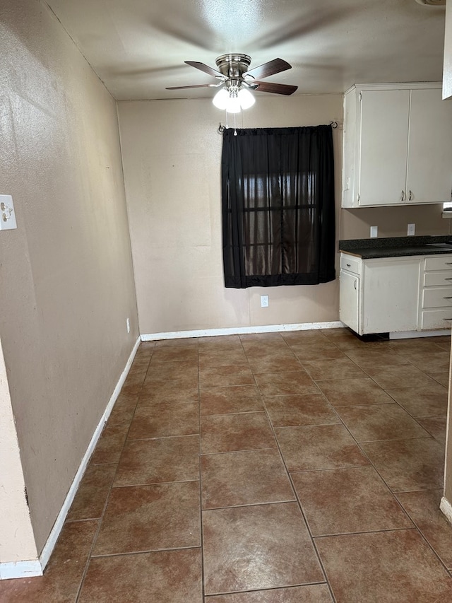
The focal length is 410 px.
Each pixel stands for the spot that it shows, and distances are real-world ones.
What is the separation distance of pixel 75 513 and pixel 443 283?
3670 millimetres

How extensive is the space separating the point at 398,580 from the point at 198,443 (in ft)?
4.11

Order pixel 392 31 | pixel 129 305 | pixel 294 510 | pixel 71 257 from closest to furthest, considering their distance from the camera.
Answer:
pixel 294 510 < pixel 71 257 < pixel 392 31 < pixel 129 305

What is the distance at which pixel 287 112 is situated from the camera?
13.4 ft

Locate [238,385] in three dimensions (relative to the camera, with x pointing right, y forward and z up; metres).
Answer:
(0.10, 3.22, -0.66)

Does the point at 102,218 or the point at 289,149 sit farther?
the point at 289,149

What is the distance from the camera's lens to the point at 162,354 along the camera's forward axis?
4020 millimetres

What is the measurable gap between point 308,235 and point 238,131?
1252 millimetres

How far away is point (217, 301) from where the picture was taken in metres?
4.42

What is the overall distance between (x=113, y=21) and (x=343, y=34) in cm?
145

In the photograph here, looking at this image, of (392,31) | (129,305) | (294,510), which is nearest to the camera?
(294,510)

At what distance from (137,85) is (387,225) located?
2.84 metres

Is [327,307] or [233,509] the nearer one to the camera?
[233,509]

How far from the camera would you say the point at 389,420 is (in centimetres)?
258

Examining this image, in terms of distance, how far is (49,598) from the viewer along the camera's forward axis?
146cm

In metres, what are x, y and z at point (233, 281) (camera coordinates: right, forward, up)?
(0.08, 4.30, 0.21)

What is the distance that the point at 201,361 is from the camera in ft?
12.4

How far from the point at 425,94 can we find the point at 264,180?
5.50 ft

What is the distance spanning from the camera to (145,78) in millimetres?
3336

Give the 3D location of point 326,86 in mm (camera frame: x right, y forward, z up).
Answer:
(947, 3834, 2020)

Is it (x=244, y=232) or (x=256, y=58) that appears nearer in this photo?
(x=256, y=58)

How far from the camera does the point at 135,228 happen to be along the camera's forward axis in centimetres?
423

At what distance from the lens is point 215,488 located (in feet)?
6.61
